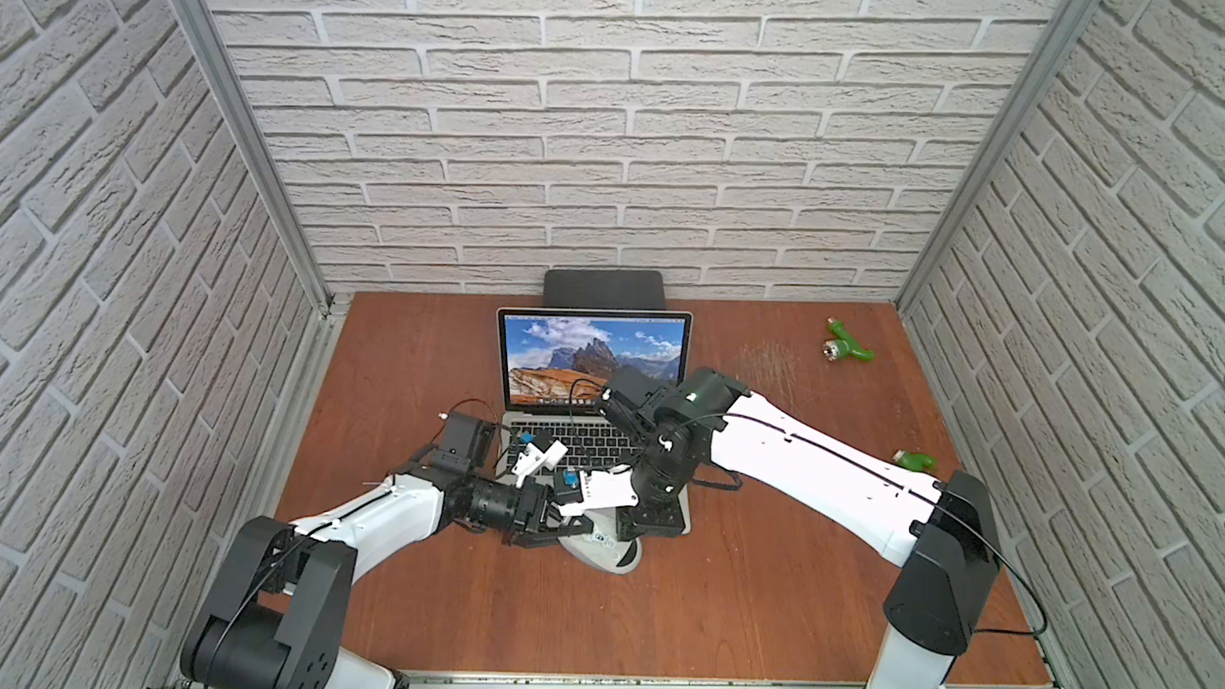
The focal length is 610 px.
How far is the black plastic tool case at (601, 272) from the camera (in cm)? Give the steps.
Opposite edges: (542, 274), (660, 269)
Actual span ~ 23.1 cm
Apparent span = sqrt((660 - 542)**2 + (274 - 269)**2) = 118 px
Distance = focal length * actual span / apparent span = 610 * 23.1 / 118 = 119.4 cm
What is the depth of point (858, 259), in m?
1.189
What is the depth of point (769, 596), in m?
0.867
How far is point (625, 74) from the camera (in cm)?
91.5
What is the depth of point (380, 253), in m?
1.186
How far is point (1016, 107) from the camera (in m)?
0.922
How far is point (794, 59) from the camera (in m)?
0.897
